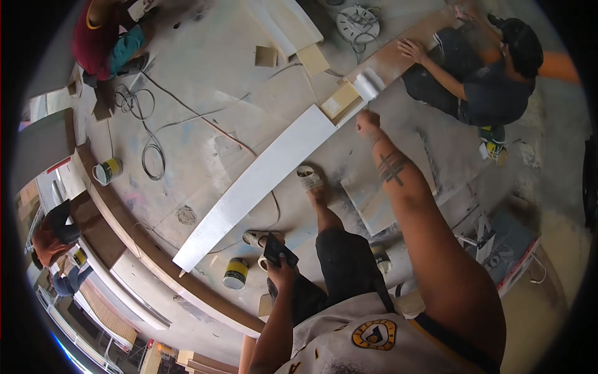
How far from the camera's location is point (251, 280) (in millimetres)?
1408

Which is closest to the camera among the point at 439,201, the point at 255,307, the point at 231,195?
the point at 231,195

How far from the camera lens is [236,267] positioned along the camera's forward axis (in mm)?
1159

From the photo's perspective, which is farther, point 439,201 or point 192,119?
point 439,201

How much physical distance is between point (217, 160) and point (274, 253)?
2.236ft

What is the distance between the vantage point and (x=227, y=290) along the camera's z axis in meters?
1.426

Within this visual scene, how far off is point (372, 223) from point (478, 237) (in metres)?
1.096

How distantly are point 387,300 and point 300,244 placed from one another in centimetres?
87.3

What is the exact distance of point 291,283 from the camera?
1.734 feet

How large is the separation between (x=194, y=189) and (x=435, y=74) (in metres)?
1.487

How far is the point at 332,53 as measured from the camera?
82.8 centimetres

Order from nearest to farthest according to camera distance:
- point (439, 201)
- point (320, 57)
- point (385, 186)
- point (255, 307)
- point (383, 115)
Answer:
1. point (385, 186)
2. point (320, 57)
3. point (383, 115)
4. point (439, 201)
5. point (255, 307)

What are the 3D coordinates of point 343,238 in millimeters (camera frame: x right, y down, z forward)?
(126, 187, 634)

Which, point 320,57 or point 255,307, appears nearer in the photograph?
point 320,57

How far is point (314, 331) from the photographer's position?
0.410 metres

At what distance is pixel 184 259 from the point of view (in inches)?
38.74

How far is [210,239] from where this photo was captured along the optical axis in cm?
94.3

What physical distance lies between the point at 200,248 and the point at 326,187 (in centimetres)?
83.2

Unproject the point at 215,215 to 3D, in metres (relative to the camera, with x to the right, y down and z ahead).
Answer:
(-0.472, 0.159, 0.897)

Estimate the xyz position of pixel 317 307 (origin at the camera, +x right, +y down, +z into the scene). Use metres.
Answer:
(0.034, 0.394, 0.521)

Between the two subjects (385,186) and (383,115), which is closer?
(385,186)

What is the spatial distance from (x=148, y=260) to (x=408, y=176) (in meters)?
1.770

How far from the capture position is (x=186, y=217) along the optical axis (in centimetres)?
111.8
